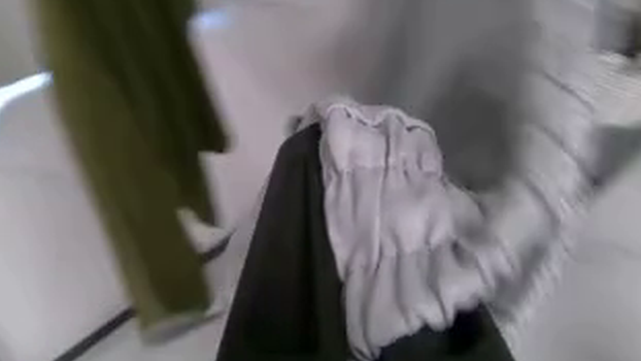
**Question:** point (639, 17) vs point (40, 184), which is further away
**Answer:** Point (40, 184)

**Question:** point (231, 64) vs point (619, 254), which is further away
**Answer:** Point (231, 64)

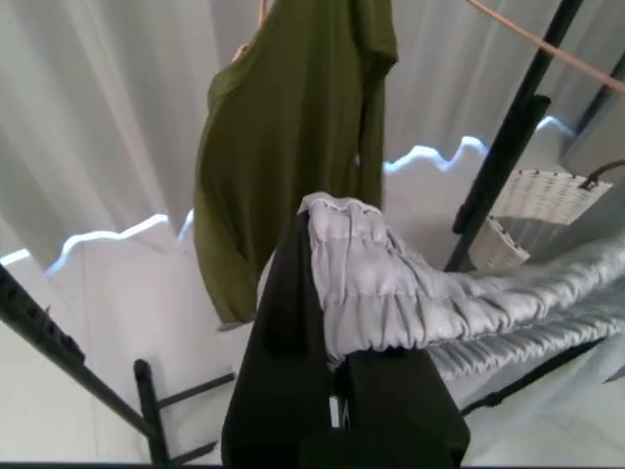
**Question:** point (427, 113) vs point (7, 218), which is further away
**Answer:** Point (427, 113)

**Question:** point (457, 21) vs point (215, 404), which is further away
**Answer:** Point (457, 21)

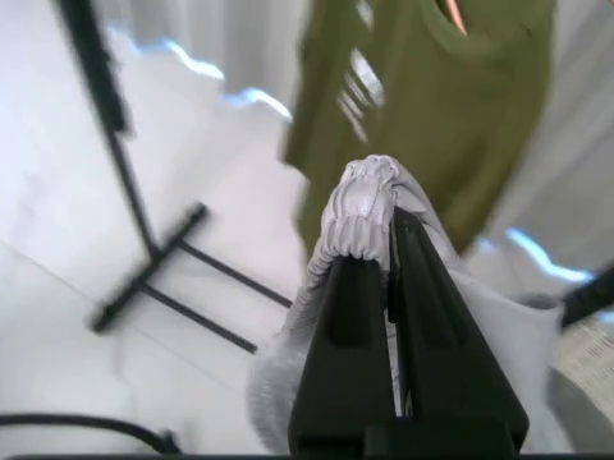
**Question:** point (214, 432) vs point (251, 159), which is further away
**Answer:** Point (251, 159)

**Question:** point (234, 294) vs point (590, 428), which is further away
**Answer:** Point (234, 294)

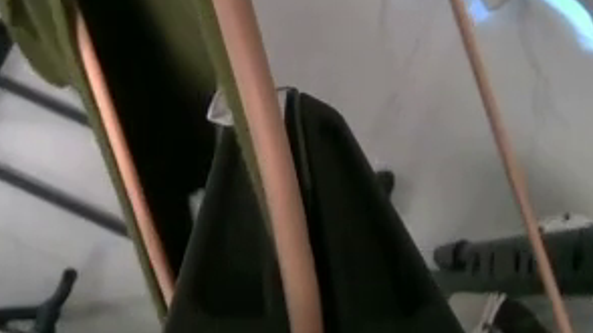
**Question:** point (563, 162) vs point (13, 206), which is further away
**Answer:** Point (563, 162)

